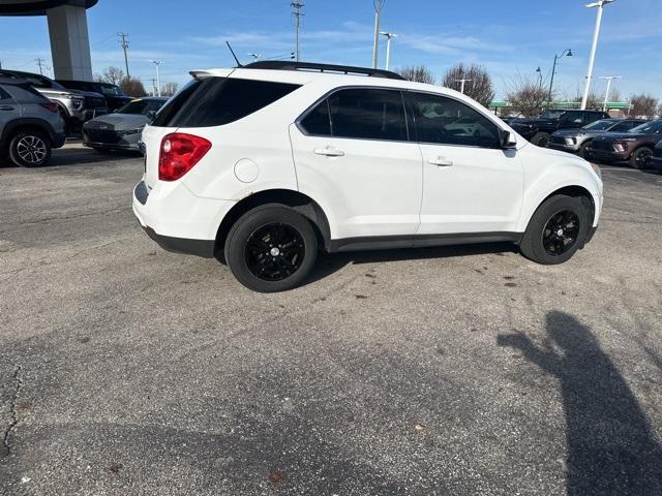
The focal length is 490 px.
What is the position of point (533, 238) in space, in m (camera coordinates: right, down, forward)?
(2.15, -0.10, 5.22)

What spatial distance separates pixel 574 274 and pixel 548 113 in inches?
775

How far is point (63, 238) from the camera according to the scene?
5742mm

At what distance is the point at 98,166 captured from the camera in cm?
1137

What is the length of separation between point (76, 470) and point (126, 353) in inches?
41.7

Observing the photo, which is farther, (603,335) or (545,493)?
(603,335)

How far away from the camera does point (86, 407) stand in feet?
8.80

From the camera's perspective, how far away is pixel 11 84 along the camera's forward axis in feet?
32.3

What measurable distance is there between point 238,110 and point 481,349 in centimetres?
258

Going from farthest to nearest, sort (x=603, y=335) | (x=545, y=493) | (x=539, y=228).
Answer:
(x=539, y=228)
(x=603, y=335)
(x=545, y=493)

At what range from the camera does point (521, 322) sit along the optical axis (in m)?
3.93

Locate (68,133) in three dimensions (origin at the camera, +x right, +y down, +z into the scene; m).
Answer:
(-8.42, -3.67, 15.80)

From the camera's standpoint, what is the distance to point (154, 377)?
2.99 meters

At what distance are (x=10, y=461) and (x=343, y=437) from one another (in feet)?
5.16

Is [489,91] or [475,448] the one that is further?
[489,91]

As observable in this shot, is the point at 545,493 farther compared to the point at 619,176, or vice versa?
the point at 619,176

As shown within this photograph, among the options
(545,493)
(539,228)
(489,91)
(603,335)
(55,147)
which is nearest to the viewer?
(545,493)

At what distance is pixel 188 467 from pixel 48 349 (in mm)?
1580

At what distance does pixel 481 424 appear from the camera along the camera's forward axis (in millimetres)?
2688

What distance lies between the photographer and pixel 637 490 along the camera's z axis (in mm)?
2256

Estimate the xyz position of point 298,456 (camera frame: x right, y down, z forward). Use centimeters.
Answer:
(-16, 101, 239)

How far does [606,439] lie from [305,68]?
11.6ft

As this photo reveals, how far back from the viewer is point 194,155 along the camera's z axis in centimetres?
373
